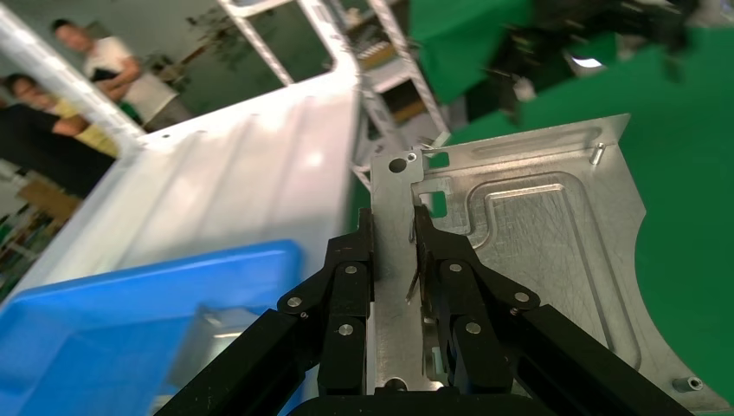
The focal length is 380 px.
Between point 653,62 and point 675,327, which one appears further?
point 653,62

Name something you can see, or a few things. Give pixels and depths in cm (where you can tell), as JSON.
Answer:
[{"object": "glossy white ribbed shelf", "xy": [226, 191]}, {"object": "shiny silver stamped sheet-metal bracket", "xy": [537, 251]}, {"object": "blue plastic bin", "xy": [103, 321]}, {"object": "wrinkled green cloth table", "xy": [692, 172], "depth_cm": 52.0}]

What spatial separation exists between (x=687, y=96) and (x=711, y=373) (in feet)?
1.459

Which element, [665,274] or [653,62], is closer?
[665,274]

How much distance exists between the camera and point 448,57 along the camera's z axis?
1.330 metres

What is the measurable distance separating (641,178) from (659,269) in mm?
155

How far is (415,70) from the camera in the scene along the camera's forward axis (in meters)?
1.506

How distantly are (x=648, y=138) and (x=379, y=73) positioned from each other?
4.013 ft

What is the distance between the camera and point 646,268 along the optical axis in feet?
1.553

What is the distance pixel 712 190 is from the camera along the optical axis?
1.616 feet

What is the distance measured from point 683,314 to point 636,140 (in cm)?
29.6

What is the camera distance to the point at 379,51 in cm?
162.6

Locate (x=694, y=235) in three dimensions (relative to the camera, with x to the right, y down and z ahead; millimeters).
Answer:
(411, 29, 469)

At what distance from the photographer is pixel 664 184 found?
0.529 metres

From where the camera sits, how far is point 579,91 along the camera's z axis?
725 millimetres

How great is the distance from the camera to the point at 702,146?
536mm

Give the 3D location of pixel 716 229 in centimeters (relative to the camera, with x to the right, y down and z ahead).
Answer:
(43.1, 2.1, 46.2)
